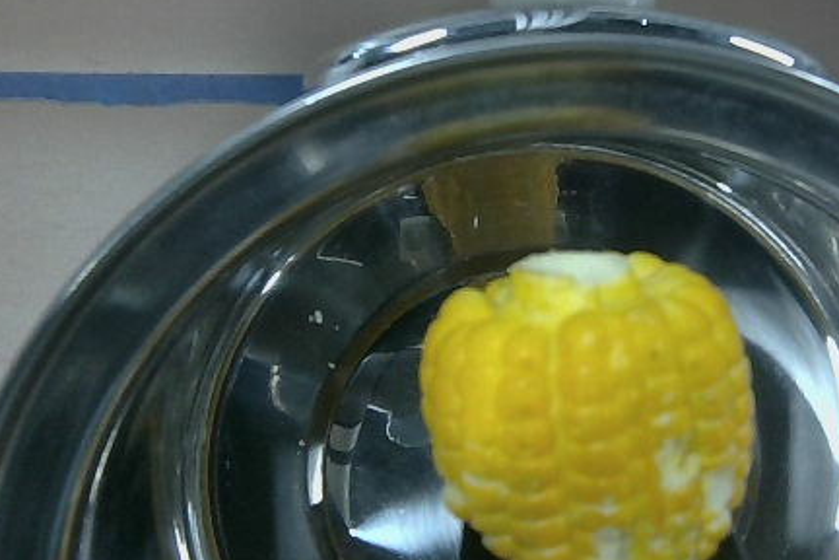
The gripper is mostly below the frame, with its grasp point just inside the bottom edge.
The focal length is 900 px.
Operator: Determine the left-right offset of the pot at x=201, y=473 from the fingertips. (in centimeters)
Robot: 9.5 left
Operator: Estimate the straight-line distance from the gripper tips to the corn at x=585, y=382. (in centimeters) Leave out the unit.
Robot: 4.8
